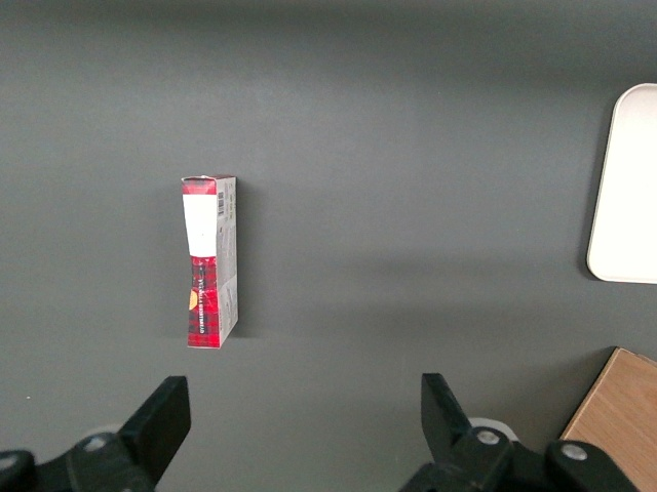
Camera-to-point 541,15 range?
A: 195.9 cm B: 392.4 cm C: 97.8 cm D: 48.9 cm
D
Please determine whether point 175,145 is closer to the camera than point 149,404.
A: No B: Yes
A
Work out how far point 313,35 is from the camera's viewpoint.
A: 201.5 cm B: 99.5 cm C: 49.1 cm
C
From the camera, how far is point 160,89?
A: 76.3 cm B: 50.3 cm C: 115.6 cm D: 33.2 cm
B
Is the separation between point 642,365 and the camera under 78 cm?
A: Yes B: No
A
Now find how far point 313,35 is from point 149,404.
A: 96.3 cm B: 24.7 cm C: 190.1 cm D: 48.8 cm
D
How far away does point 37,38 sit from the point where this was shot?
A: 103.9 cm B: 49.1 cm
B
